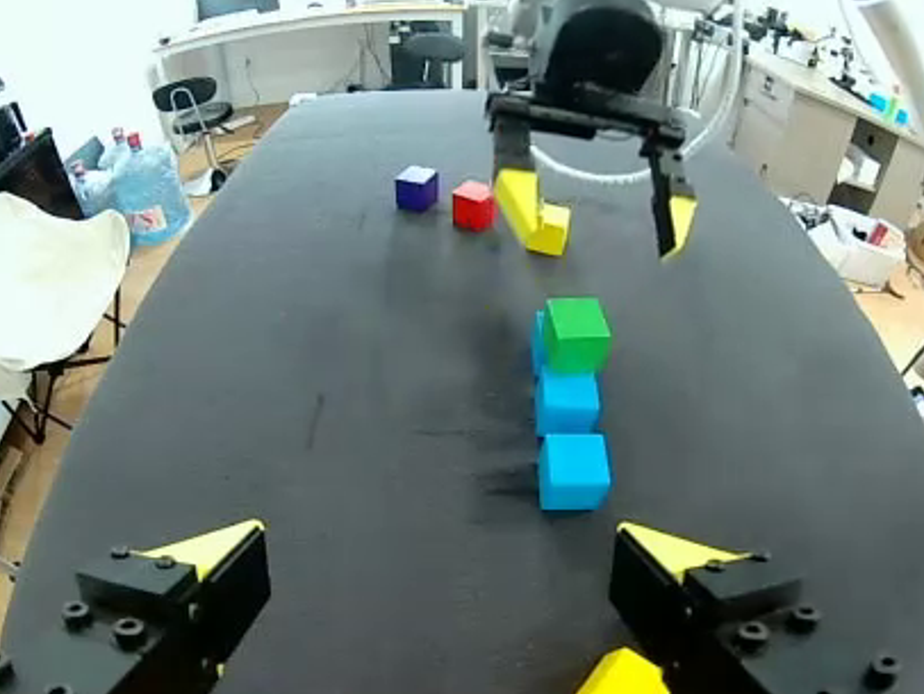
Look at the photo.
Question: If fog creeps into the image from the bottom edge, which of the blue cube at x=576, y=481 or the green cube at x=576, y=328 is swallowed first?
Answer: The blue cube.

Question: Advising a photographer using on-camera flash on two matching objects: which risks being underexposed, the red cube at x=474, y=210 or the blue cube at x=576, y=481?
Answer: The red cube.

Question: If this photo were rotated 180 degrees, which would then sit nearer the bottom edge, the red cube at x=474, y=210 or the green cube at x=576, y=328?
Answer: The red cube.

Question: Is it correct to say that the red cube at x=474, y=210 sits nearer to the camera than the blue cube at x=576, y=481?
Answer: No.

